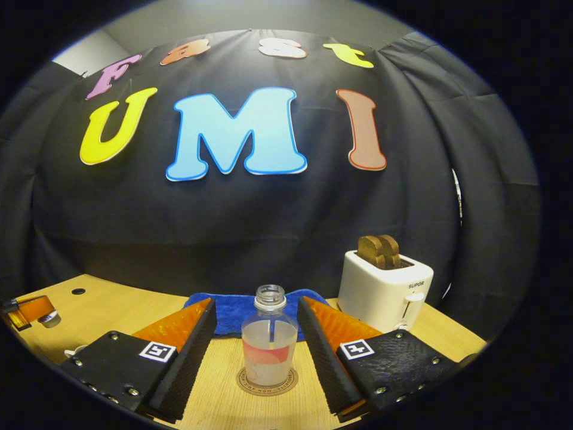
[request] What's the range from the camera to pixel (256, 284)?
[reply] 0.401 m.
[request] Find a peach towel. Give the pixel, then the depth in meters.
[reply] Not in the image.
[request] Locate the white toaster with one point.
[reply] (385, 291)
[request] Give the depth of the table @ (122, 310) relative to the camera.
[reply] 0.244 m.
[request] what is distance of pixel (250, 199) to the camera
[reply] 0.395 m.
[request] Give a pixel on the folded blue towel, and its distance along the optical axis in meters.
[reply] (236, 310), 0.321 m
